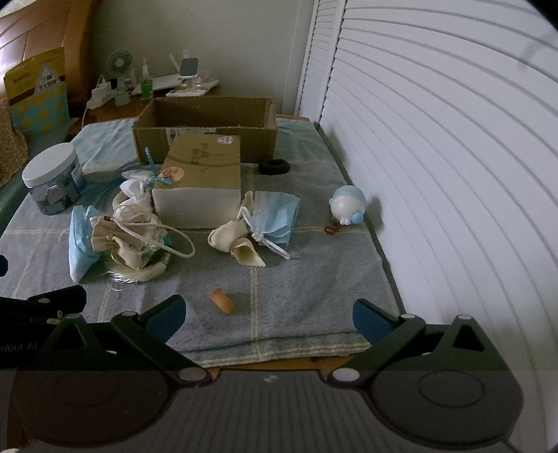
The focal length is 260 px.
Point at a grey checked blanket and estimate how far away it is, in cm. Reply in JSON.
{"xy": [295, 304], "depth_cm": 24.1}
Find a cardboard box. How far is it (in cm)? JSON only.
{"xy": [248, 118], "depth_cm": 46.4}
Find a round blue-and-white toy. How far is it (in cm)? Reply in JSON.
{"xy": [347, 203], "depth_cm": 30.4}
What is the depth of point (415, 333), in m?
0.073
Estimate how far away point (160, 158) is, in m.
0.373
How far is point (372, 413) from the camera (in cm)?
4.0
